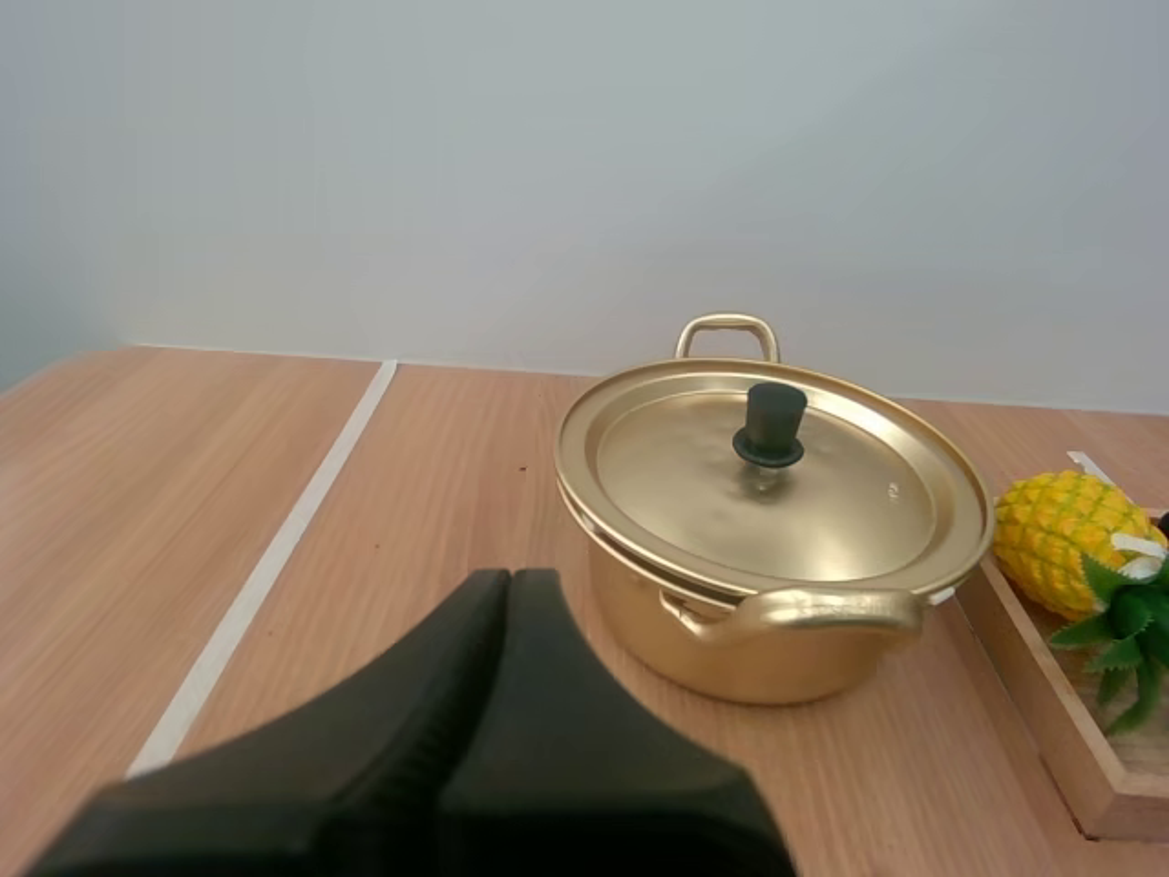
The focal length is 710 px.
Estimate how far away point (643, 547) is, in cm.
23.8
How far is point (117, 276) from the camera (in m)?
0.475
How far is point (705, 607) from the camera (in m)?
0.233
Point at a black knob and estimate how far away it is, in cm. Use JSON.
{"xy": [769, 422], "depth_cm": 27.3}
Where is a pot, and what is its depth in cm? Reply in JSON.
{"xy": [777, 567], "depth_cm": 23.9}
